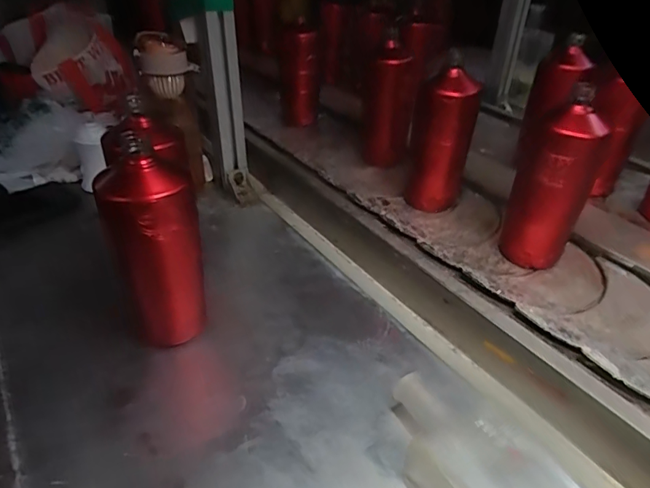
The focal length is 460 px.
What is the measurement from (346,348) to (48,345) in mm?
305

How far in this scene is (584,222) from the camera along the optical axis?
2.157 ft

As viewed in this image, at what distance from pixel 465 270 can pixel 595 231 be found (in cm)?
22.9

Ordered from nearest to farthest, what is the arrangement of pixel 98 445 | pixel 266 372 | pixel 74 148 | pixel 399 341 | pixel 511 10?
1. pixel 98 445
2. pixel 266 372
3. pixel 399 341
4. pixel 74 148
5. pixel 511 10

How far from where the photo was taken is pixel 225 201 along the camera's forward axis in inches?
28.71

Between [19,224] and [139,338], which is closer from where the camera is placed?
[139,338]

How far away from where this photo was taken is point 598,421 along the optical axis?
0.417 metres

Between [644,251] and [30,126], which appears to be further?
[30,126]

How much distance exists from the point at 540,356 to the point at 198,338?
0.348m

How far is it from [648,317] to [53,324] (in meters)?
0.648

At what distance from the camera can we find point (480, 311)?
0.494 m

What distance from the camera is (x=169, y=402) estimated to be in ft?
1.401

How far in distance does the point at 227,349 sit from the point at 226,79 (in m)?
0.515

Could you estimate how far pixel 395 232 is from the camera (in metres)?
0.633

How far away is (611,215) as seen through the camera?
0.686 meters

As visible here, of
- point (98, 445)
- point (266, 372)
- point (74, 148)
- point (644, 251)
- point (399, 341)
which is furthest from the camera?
point (74, 148)

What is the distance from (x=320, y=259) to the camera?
624 mm

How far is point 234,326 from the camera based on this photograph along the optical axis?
51.1cm

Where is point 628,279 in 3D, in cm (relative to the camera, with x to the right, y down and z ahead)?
(37.2, 4.4, 56.1)

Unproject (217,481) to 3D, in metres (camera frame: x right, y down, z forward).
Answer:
(-0.085, 0.189, 0.365)

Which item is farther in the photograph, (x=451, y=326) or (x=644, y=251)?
(x=644, y=251)

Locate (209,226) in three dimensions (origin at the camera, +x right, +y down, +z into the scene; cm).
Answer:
(-16.7, -2.5, 65.9)
